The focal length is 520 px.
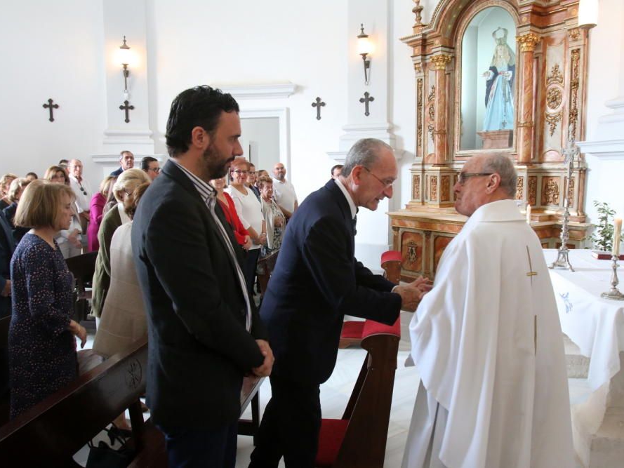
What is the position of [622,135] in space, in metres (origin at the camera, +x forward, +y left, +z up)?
(4.85, -2.96, 0.94)

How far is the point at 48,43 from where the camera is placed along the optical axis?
8431mm

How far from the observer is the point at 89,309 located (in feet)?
16.4

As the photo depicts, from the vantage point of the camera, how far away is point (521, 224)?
208 cm

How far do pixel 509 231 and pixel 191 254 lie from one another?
1.25 m

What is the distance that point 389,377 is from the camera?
2182 mm

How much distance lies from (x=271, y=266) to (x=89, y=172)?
6186mm

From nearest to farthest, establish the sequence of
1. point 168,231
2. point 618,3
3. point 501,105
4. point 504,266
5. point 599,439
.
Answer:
point 168,231
point 504,266
point 599,439
point 618,3
point 501,105

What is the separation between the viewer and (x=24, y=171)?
27.4ft

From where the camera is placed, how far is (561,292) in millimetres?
3039

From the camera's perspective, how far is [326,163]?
8.45 m

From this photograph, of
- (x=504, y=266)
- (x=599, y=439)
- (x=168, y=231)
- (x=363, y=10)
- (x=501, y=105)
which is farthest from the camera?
(x=363, y=10)

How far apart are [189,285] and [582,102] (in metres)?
5.27

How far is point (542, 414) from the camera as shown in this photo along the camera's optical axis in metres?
2.08

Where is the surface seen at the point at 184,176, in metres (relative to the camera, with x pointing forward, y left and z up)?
(1.59, 0.39, 0.18)

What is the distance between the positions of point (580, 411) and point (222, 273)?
2389 millimetres

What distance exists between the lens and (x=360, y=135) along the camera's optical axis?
310 inches

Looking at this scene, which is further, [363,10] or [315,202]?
[363,10]

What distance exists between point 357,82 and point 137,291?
19.6 ft

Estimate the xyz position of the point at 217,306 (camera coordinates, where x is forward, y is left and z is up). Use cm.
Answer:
(151, 28, -21)

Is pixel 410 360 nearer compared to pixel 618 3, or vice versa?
pixel 410 360

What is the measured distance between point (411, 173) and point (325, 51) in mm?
2556

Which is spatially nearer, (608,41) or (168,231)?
(168,231)
